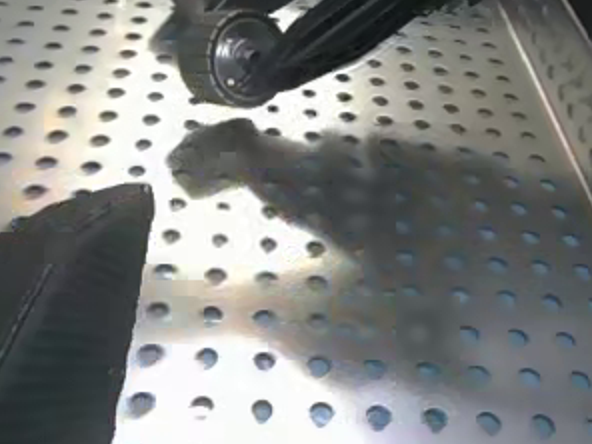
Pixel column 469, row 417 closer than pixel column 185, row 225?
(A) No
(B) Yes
B
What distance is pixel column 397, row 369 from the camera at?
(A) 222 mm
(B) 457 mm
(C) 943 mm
A
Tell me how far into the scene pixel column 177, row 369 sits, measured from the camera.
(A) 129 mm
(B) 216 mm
B
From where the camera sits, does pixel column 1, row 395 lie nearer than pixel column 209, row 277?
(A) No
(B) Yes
B
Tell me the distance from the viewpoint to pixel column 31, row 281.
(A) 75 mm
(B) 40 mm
A
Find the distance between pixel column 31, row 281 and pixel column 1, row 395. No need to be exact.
13 mm
